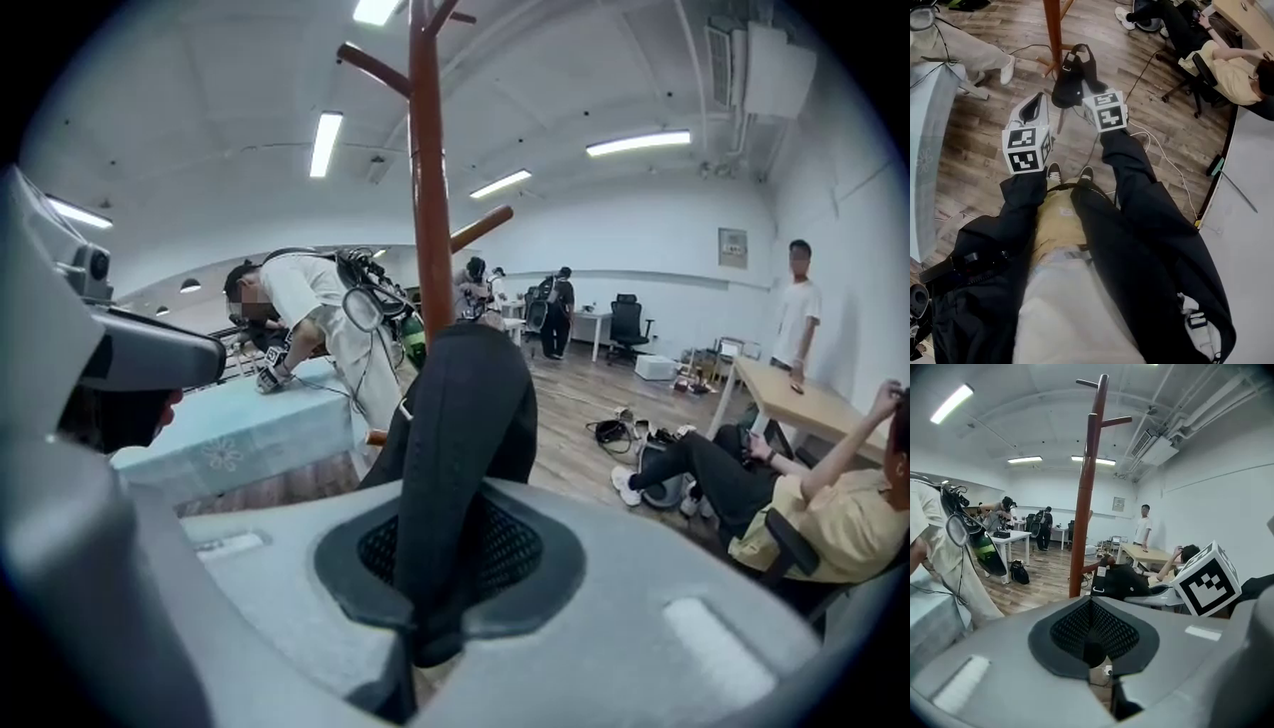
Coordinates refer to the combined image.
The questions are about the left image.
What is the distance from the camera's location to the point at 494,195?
3668 millimetres

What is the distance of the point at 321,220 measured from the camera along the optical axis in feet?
9.381

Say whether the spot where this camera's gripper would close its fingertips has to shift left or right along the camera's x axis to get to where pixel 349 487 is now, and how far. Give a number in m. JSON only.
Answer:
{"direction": "left", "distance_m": 0.714}

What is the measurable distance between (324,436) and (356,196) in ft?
13.564

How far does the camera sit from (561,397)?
7.006 feet

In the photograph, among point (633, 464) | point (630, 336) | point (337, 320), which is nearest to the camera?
point (337, 320)

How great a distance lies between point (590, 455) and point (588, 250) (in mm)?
3493

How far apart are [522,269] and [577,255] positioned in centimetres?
124.0

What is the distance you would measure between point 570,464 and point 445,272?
157.0cm

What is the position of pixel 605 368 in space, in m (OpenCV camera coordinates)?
(2.091, 0.062, 2.717)

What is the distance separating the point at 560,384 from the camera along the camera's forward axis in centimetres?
240.8

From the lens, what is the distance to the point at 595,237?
3010 mm

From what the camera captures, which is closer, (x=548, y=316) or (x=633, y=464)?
(x=633, y=464)

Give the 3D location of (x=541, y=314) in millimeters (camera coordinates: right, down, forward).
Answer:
(1156, -695, 2848)

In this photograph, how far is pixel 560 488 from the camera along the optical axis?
44.63 inches

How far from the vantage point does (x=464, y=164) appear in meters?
2.858

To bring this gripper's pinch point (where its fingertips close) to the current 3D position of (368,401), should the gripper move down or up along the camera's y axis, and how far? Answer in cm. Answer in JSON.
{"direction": "down", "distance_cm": 9.3}

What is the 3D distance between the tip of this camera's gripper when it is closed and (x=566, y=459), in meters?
1.575

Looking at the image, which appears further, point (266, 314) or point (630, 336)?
point (630, 336)

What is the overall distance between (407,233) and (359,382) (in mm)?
3902

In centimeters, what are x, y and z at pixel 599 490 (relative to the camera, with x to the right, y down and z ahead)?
(86.4, 76.8, 106.7)

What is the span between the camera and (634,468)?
1.137 meters

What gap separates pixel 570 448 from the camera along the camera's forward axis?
143.7 cm

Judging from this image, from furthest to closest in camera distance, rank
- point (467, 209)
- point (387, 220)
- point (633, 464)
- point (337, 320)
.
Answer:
point (467, 209) → point (387, 220) → point (633, 464) → point (337, 320)

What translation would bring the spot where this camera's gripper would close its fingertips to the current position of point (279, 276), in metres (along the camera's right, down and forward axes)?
(-0.700, -0.402, 0.563)

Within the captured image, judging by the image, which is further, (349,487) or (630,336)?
(630,336)

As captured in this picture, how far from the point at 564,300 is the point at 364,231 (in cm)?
353.6
